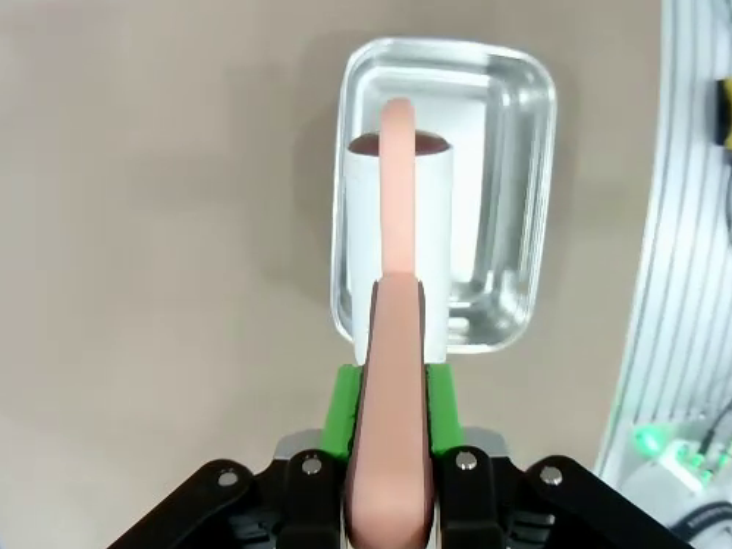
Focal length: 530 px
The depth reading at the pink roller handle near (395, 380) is 5 in.
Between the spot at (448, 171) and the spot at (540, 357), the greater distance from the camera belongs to the spot at (540, 357).
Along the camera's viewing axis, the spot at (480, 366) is 16 in out.
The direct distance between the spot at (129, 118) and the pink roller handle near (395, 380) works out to 11 in.
